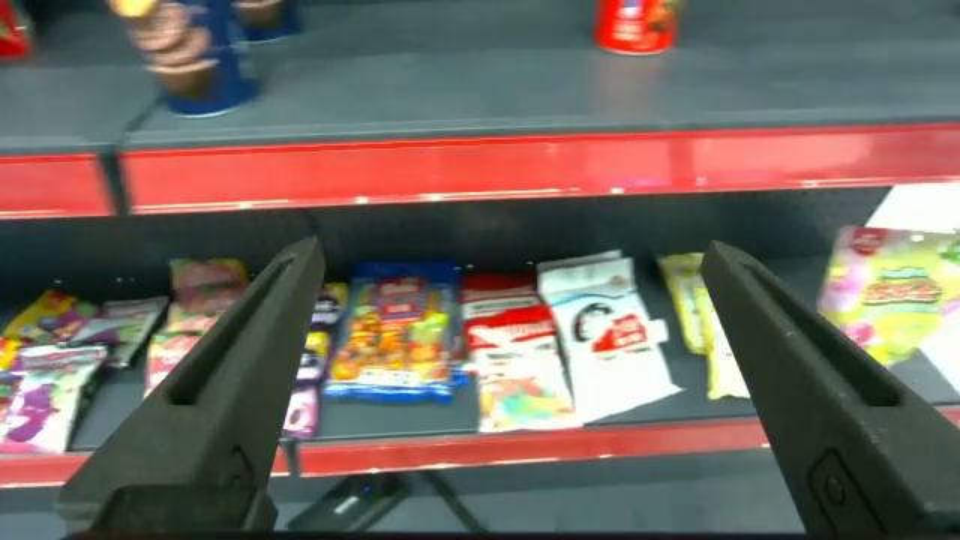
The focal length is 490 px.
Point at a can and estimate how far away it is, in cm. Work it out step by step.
Location: (635, 21)
Opposite edges: (596, 27), (677, 27)
Apparent span = 677 - 596 = 81 px
True span ≈ 6.7 cm
Distance = focal length * true span / apparent span = 490 * 6.7 / 81 = 40.5 cm
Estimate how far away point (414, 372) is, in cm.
64.4
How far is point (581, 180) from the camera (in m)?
0.330
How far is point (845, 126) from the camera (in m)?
0.328
